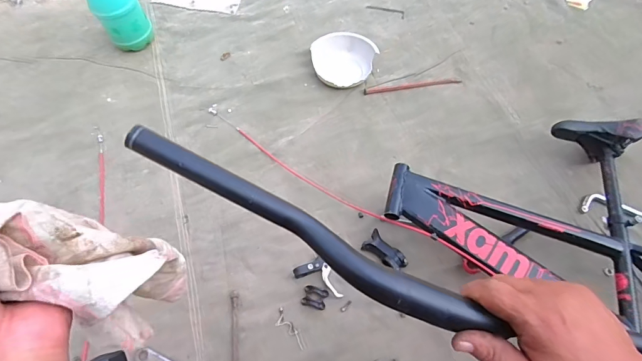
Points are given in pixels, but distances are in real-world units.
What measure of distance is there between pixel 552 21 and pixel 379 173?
2.708 ft

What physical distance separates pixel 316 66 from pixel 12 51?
0.893 m

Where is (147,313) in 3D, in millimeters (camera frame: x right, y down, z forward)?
(-351, 268, 737)

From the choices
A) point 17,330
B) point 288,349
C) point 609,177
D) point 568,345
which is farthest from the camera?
point 609,177

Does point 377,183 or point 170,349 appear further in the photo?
point 377,183

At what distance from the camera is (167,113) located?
3.175 ft

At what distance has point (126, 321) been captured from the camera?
429 millimetres

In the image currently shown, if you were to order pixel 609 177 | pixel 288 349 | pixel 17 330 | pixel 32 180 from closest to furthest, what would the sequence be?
pixel 17 330 → pixel 288 349 → pixel 609 177 → pixel 32 180

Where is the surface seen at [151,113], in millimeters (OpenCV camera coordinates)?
(-448, -178, 964)

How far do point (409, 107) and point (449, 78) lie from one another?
16.7 centimetres

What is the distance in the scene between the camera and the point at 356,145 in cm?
95.3

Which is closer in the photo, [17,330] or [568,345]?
[17,330]

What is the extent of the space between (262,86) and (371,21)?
420 millimetres

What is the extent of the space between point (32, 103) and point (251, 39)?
618 millimetres

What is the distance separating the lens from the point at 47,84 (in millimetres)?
1006

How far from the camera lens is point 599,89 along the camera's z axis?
40.19 inches

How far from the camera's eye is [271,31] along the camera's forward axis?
113.4 cm

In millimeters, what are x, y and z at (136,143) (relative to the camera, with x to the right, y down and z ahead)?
(-145, -29, 288)

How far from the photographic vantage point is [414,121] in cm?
97.6

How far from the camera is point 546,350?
261 mm

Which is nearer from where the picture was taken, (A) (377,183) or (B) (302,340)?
(B) (302,340)

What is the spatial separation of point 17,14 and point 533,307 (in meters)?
1.515

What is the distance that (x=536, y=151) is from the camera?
0.936 metres
